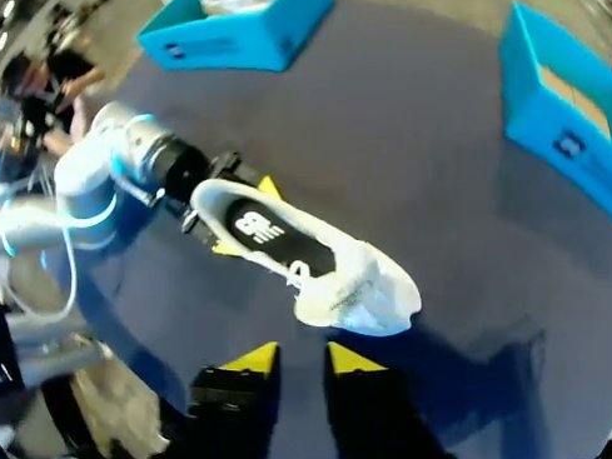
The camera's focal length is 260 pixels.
<question>From the camera's point of view, is the surface at (374, 310) or the shoe at pixel (287, 242) farther away?
a. the surface at (374, 310) b. the shoe at pixel (287, 242)</question>
<answer>b.</answer>
